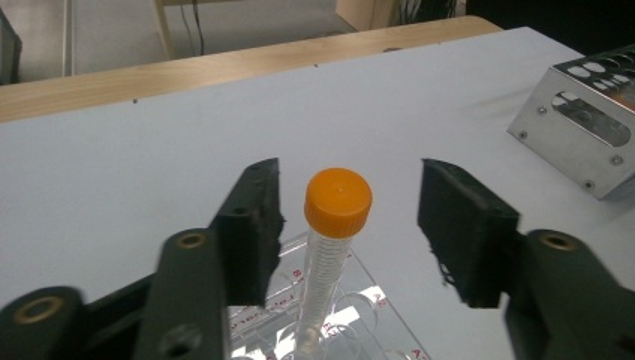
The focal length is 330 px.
Query: Jaw opening for the orange cap? Report lengths in cm.
Result: Something like 2 cm.
Query: Say how far the metal rack at (592, 128) is from the orange cap at (337, 198). Report lengths in cm.
Result: Best guess: 29 cm.
